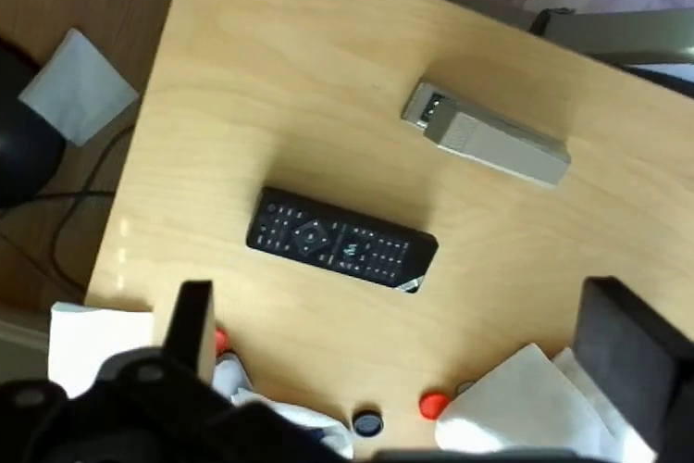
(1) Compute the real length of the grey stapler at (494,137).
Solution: 0.137 m.
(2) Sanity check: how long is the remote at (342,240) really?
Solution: 0.156 m.
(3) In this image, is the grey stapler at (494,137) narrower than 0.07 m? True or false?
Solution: True.
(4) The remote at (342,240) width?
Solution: 0.055 m.
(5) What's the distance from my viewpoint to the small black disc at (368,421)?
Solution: 0.679 m.
